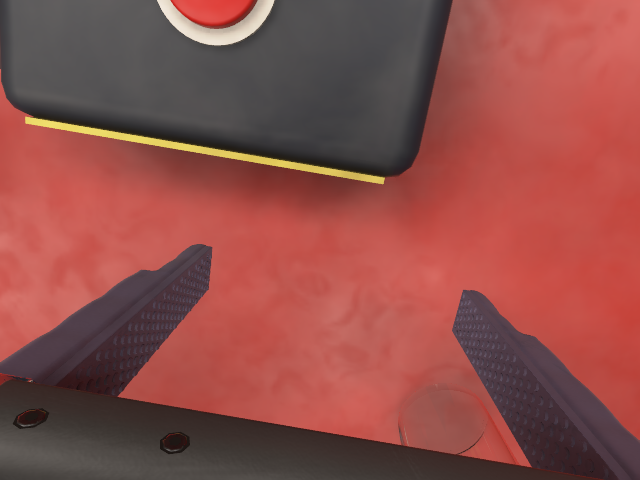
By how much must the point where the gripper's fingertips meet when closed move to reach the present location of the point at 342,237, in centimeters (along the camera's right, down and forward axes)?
(0.8, -2.7, 5.4)

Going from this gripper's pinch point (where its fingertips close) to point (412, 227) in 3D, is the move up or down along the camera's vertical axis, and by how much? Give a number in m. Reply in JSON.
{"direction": "up", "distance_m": 0.034}

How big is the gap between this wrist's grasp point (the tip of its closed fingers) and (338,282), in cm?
6.3

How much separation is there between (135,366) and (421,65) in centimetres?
16.1

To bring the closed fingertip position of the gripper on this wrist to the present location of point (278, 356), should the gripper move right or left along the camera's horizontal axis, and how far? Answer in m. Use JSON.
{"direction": "left", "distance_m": 0.037}

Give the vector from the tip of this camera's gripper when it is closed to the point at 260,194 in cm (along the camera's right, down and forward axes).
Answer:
(-4.5, -5.5, 5.0)

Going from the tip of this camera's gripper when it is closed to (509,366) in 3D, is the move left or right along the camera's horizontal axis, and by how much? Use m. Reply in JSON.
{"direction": "right", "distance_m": 0.061}

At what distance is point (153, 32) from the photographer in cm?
17.0

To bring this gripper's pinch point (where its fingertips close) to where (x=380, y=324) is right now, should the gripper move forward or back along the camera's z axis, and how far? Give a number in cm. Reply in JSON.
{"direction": "forward", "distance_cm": 6.9}

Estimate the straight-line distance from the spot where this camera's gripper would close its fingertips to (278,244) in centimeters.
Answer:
7.1

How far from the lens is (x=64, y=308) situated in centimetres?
28.3

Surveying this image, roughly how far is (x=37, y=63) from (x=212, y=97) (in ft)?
0.256

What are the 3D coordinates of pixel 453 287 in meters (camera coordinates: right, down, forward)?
(0.089, 0.032, 0.266)

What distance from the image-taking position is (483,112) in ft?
0.779

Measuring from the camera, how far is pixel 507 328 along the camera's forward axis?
161mm

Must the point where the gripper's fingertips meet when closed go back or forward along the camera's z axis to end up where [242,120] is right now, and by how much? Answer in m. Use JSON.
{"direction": "back", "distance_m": 0.029}

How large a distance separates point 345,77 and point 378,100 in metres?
0.017

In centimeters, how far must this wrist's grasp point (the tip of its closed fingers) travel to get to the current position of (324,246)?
6.0

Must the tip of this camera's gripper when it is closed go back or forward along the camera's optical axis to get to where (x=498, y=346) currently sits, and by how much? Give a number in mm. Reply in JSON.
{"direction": "back", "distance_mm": 51}

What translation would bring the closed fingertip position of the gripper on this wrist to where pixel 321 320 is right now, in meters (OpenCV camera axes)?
(-0.006, 0.030, 0.070)
